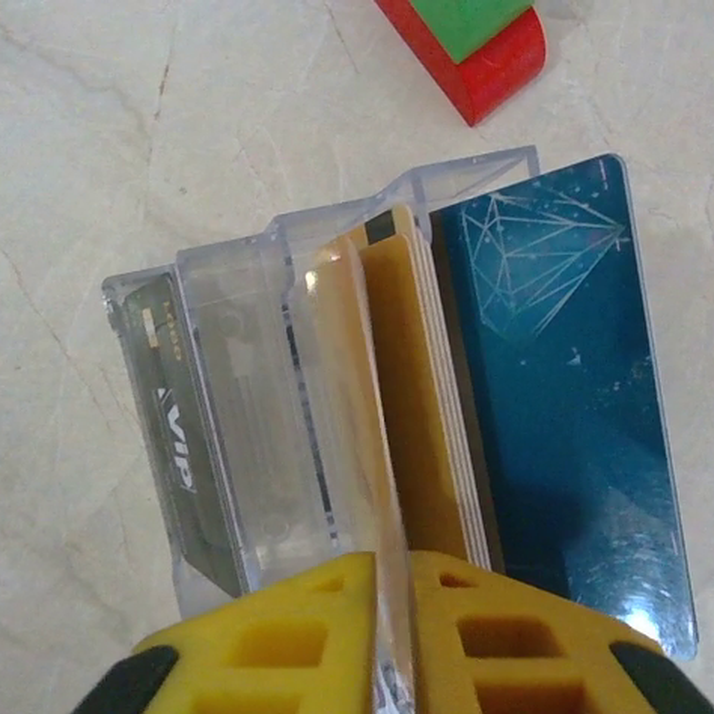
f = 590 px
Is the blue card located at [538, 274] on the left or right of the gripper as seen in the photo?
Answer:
Right
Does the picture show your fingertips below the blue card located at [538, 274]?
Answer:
Yes
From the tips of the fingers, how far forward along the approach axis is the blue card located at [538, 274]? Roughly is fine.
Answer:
Roughly 31 millimetres
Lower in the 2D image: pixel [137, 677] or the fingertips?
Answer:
Pixel [137, 677]
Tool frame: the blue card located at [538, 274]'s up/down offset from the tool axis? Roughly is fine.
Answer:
Up 41 millimetres
